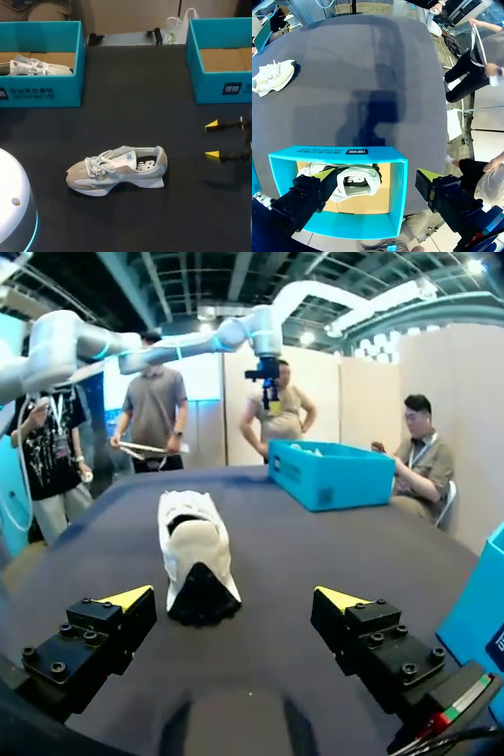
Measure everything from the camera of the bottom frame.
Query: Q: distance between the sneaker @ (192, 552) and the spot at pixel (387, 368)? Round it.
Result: 2.8 m
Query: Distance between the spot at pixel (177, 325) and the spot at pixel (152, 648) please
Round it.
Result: 4.2 m
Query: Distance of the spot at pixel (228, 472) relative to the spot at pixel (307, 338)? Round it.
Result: 4.5 m
